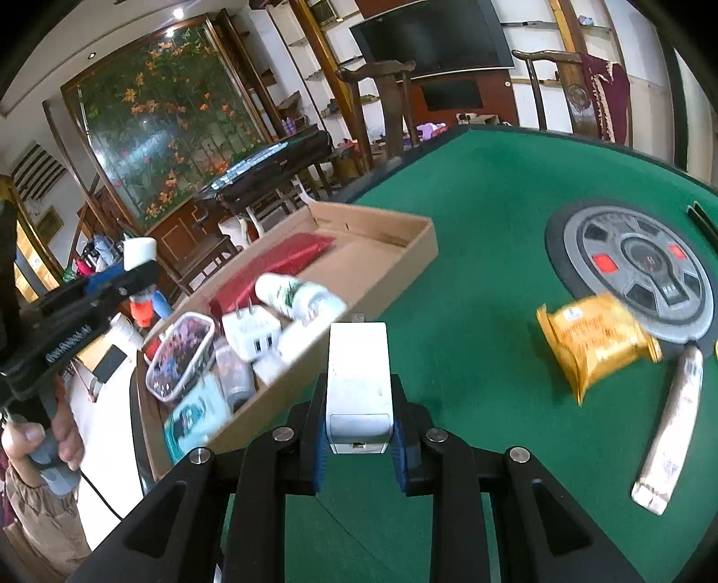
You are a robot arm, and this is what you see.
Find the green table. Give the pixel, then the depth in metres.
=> [471, 233], 0.253 metres
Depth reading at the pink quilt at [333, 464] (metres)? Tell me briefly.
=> I don't see any pink quilt in this image.
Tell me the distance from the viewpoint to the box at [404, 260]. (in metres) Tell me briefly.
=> The box at [404, 260] sits about 0.207 metres away.
